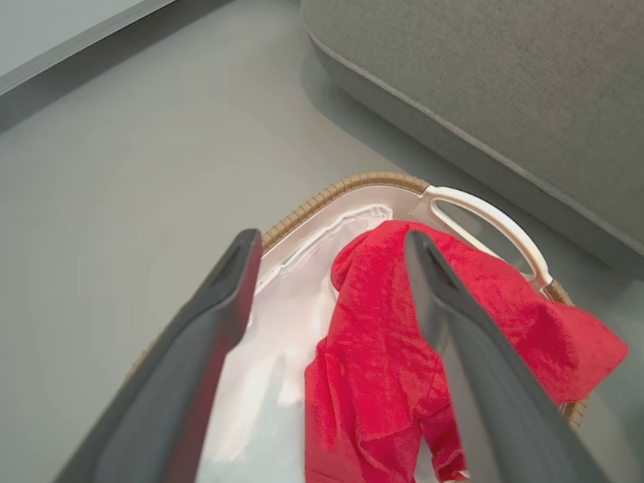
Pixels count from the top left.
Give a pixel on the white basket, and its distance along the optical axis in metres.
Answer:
[352, 186], 0.285 m
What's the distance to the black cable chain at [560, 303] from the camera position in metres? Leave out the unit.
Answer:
Can't see any black cable chain
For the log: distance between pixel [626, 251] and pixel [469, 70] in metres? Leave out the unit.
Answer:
0.239
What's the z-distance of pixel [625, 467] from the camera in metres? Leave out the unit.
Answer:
0.358
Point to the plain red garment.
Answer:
[381, 365]
